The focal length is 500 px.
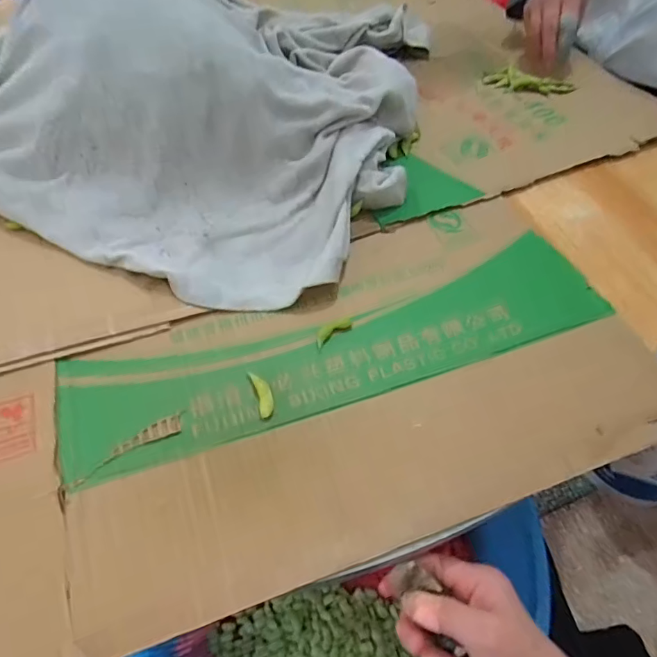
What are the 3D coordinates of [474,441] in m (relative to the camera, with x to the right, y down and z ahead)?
(0.118, 0.092, 0.400)

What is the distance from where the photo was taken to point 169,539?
0.344 metres

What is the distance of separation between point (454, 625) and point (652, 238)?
451 mm

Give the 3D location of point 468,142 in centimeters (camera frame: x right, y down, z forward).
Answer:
(17.9, -23.8, 63.4)

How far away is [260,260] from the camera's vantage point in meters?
0.500

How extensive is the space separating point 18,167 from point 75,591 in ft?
1.343

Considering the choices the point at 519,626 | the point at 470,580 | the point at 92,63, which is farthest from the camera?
the point at 92,63

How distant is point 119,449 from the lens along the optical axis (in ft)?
1.261

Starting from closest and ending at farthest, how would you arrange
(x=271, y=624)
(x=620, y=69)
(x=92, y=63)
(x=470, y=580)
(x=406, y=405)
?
(x=470, y=580) < (x=406, y=405) < (x=92, y=63) < (x=271, y=624) < (x=620, y=69)

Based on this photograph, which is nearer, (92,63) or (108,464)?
(108,464)

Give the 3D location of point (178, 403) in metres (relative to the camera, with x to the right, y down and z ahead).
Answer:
(-0.124, 0.062, 0.410)

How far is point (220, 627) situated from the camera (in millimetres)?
545

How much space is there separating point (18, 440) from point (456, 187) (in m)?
0.509

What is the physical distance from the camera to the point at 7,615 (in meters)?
0.316

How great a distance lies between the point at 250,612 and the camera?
54.9 cm

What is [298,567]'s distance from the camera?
0.340 m

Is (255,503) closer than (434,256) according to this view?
Yes

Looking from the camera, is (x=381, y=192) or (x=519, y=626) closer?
(x=519, y=626)

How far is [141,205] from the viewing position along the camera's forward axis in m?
0.524

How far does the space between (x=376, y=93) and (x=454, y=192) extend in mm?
144

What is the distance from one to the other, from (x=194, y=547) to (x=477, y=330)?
0.299 metres

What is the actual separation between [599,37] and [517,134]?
43.3 cm

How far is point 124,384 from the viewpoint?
0.419 m
